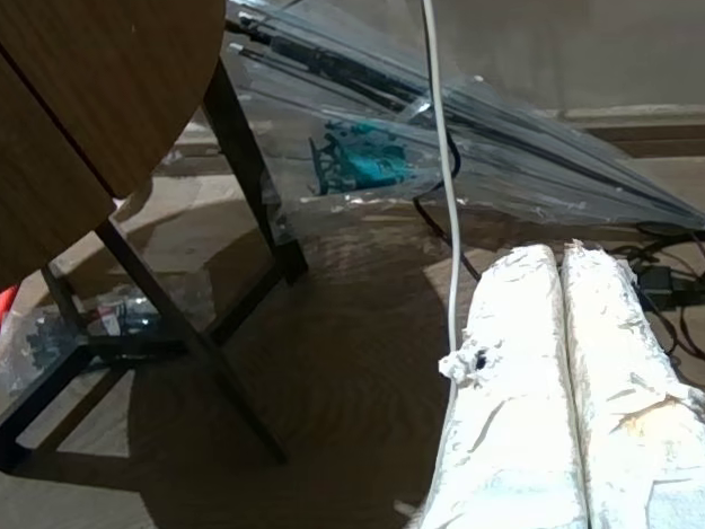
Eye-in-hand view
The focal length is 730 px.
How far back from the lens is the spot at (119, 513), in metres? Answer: 0.755 metres.
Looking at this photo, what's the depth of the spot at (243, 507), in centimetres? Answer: Somewhere near 73.3 centimetres.
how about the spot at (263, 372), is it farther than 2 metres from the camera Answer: Nope
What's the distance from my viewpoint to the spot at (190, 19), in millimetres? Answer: Close to 407 millimetres.
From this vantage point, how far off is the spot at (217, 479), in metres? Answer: Approximately 0.756 metres.
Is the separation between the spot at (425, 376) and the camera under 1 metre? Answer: Yep
